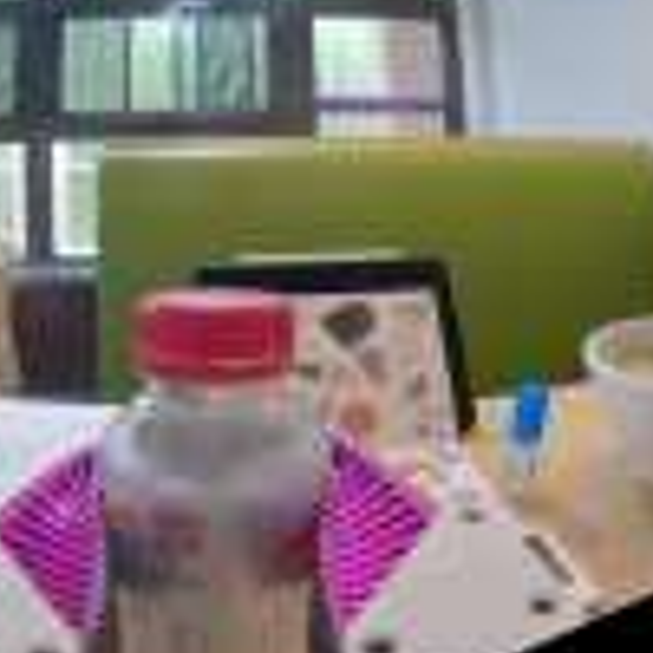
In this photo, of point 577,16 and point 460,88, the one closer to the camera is point 577,16.
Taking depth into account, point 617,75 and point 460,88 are 1.36 m apart.
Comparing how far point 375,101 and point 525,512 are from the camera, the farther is point 375,101.
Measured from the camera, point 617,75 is 1.66 m away.
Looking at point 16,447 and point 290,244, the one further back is point 290,244.
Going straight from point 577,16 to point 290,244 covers 1.64 m.
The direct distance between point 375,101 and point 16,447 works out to 2.75 m.
